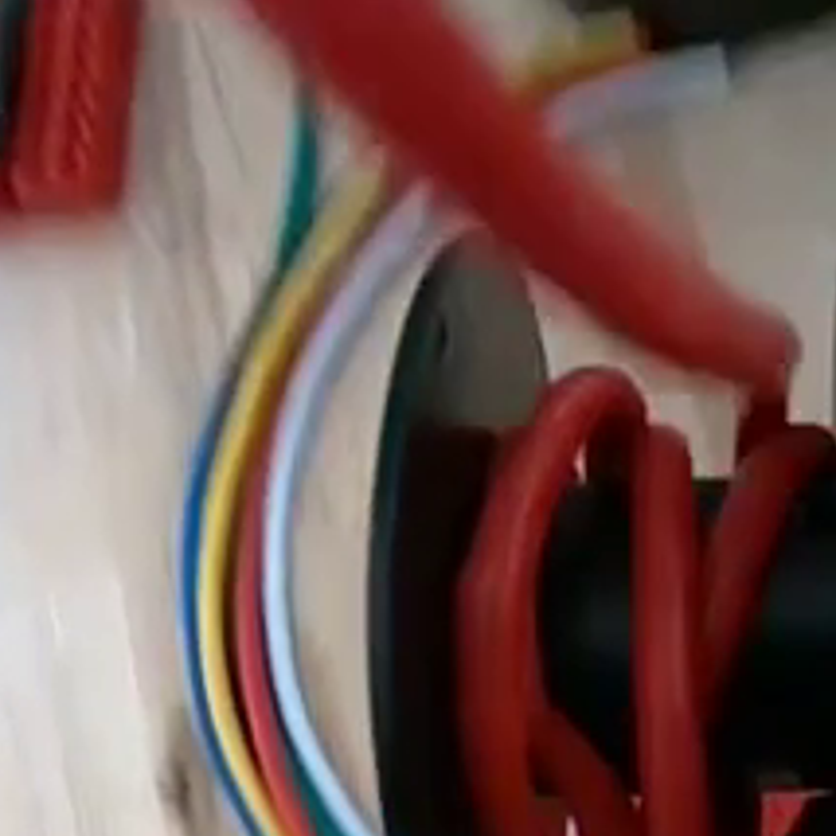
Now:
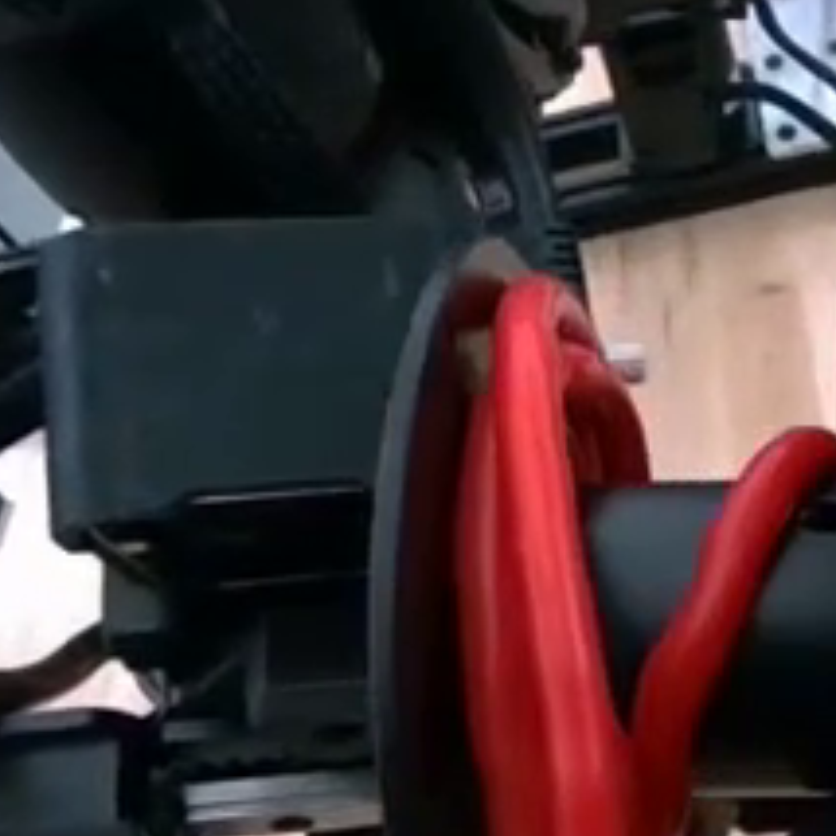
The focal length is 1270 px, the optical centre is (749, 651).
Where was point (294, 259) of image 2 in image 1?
moved
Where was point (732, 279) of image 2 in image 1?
out of view
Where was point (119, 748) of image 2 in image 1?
moved
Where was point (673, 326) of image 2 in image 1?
out of view
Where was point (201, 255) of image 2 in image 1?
out of view
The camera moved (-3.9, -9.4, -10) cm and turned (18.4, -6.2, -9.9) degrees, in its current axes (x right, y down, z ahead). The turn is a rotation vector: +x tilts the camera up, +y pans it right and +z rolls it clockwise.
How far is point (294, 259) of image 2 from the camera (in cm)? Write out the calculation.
Match in image 1: it moved, so can't triangulate
Estimated depth ≈ 14.3 cm
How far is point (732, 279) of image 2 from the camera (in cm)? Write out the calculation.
Match in image 1: out of view, so can't triangulate
Estimated depth ≈ 56.2 cm
